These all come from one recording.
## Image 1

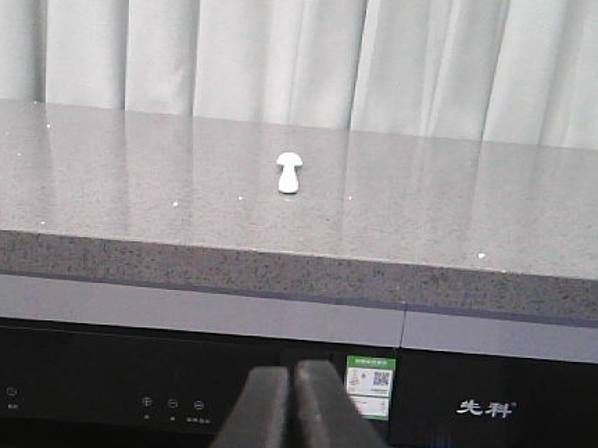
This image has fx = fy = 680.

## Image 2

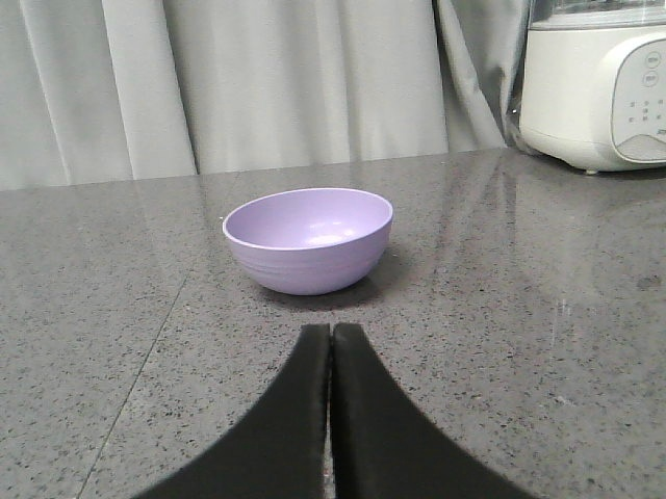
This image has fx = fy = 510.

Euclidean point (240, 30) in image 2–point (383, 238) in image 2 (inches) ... 19.0
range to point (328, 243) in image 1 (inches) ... 24.0
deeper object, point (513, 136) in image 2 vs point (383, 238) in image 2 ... point (513, 136) in image 2
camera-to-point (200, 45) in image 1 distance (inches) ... 45.4
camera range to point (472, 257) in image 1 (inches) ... 23.5
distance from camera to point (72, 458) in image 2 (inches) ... 10.5
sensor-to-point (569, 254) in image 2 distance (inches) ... 17.3
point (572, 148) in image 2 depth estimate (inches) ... 24.3
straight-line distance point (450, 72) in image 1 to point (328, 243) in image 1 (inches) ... 25.3
